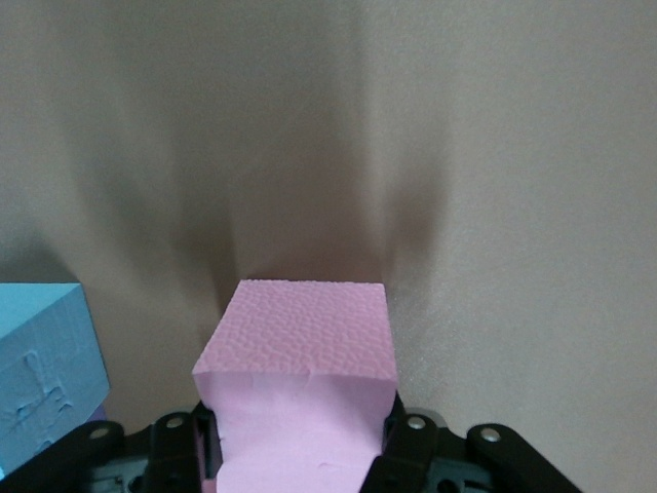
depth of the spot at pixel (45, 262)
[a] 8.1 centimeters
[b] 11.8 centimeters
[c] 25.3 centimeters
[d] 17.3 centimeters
d
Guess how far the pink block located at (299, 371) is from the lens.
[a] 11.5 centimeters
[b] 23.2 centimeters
a
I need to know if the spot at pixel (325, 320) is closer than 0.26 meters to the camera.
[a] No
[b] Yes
b
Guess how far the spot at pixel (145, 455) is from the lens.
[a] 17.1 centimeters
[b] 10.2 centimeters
b
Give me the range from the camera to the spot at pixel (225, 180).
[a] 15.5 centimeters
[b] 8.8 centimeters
a
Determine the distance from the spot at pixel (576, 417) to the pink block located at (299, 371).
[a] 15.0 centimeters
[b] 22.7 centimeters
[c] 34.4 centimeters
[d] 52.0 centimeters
a
